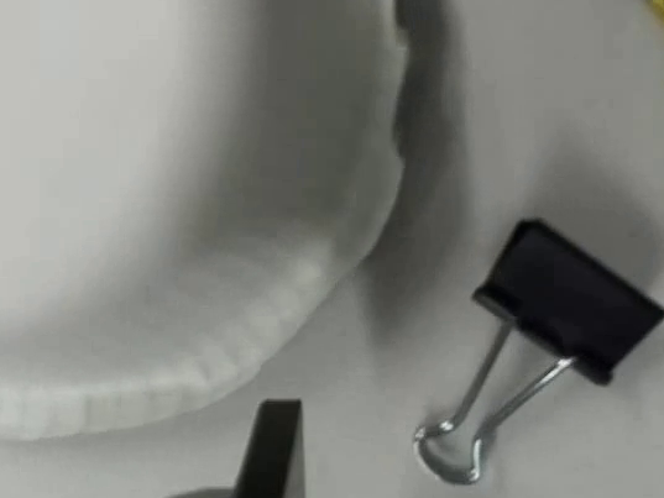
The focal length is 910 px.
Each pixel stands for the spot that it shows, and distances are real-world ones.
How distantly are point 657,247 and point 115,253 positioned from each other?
0.109m

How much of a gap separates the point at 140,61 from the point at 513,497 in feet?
0.391

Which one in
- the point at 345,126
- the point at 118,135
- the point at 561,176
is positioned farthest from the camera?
the point at 561,176

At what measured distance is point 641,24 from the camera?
18.0 centimetres

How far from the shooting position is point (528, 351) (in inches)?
7.37

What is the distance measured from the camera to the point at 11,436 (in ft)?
0.591

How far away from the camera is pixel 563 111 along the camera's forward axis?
0.182m

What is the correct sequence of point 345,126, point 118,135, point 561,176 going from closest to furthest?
point 118,135 < point 345,126 < point 561,176

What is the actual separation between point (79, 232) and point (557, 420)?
0.106m

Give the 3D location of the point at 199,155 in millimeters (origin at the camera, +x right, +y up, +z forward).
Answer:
(-20, 14, 139)

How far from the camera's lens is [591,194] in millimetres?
184

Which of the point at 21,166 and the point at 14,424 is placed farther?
the point at 14,424

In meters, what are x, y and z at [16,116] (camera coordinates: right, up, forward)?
(-0.047, 0.019, 0.140)

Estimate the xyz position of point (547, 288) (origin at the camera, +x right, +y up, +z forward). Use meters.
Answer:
(0.042, -0.008, 0.175)

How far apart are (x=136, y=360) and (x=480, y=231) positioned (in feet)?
0.239

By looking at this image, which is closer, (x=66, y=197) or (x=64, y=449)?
(x=66, y=197)

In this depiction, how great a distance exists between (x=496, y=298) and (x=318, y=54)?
0.193ft

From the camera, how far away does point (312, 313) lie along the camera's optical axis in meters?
0.171

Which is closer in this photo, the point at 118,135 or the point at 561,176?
the point at 118,135

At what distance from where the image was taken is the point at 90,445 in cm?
19.1

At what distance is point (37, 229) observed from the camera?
0.142m

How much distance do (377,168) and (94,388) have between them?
7.0 centimetres

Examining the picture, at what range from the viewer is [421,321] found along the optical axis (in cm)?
18.7
